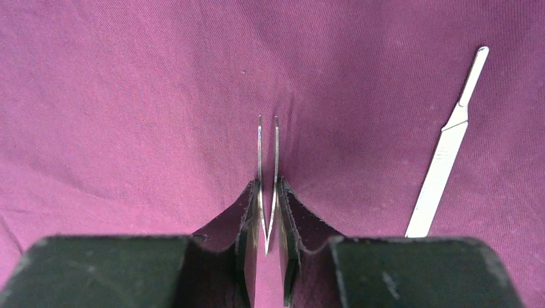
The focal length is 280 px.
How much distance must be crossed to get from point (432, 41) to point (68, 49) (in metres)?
0.162

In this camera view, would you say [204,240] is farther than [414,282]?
Yes

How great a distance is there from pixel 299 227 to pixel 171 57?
9.6cm

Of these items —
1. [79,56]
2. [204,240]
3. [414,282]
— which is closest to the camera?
[414,282]

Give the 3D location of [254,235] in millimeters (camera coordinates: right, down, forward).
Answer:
(-7, 34, 116)

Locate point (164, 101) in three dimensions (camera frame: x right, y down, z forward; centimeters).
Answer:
(-5.3, -2.7, 13.7)

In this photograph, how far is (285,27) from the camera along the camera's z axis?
0.113 m

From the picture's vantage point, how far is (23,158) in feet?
0.566

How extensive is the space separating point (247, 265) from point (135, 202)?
0.116 m

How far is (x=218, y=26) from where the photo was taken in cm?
11.7

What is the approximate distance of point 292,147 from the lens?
0.138 meters

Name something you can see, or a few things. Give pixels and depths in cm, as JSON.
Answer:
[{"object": "flat steel handle", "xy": [443, 161], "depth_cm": 12.9}]

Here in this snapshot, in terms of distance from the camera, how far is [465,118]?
0.118 metres

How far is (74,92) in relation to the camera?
0.470ft

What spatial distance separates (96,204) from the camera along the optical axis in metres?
0.182

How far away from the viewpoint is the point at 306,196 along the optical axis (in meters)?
0.151

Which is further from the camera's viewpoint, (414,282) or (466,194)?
(466,194)

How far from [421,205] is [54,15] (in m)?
0.198
